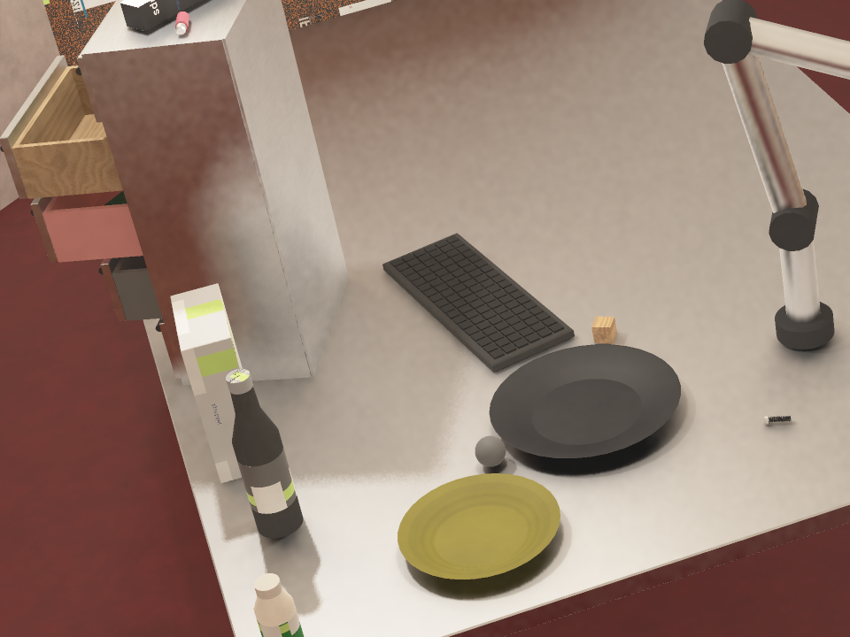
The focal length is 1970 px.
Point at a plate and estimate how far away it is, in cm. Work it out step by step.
Pixel: (478, 526)
Endpoints: (398, 539), (559, 512)
Span in pixels = sqrt((559 - 398)^2 + (539 - 512)^2) = 163 px
True span: about 20.0 cm
Distance = focal length * true span / span in pixels = 1970 * 20.0 / 163 = 241.7 cm
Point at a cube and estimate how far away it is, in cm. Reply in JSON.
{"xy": [604, 329], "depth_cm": 270.9}
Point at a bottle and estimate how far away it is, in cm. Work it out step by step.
Pixel: (262, 462)
Endpoints: (236, 459), (282, 446)
Span in pixels = sqrt((282 - 236)^2 + (459 - 446)^2) = 48 px
True span: about 5.9 cm
Distance = focal length * true span / span in pixels = 1970 * 5.9 / 48 = 242.1 cm
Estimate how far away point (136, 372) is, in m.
4.230
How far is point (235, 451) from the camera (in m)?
2.435
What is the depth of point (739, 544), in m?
2.327
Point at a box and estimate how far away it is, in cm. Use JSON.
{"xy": [210, 368], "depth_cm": 252.1}
